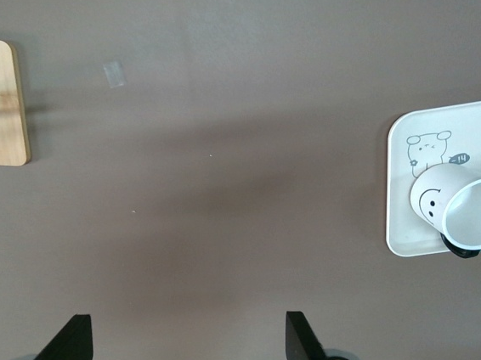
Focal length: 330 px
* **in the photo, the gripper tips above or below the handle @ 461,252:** below
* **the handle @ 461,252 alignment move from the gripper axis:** 35 centimetres to the right, 4 centimetres down
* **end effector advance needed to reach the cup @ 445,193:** 24 centimetres
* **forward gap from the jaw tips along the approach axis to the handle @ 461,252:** 28 centimetres
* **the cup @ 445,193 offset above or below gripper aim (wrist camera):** 5 centimetres up
